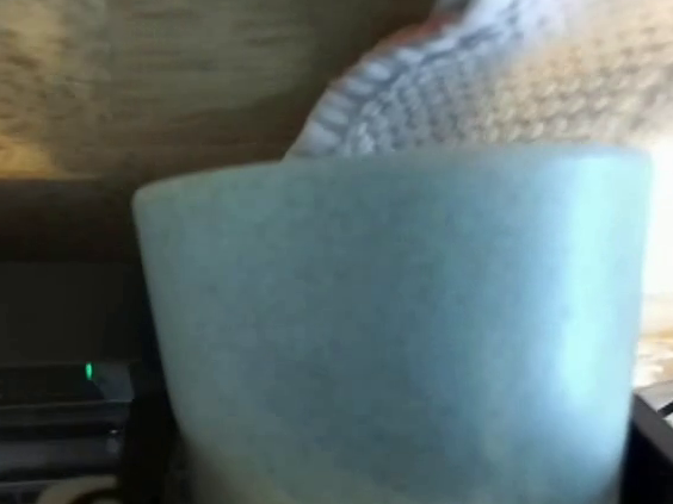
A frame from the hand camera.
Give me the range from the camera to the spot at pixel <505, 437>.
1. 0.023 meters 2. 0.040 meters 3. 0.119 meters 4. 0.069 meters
3. 0.119 meters
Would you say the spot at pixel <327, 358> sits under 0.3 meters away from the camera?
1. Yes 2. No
1. Yes
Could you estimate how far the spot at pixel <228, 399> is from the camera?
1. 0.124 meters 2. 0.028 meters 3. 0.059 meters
1. 0.124 meters
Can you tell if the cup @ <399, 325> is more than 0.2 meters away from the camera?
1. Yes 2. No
2. No
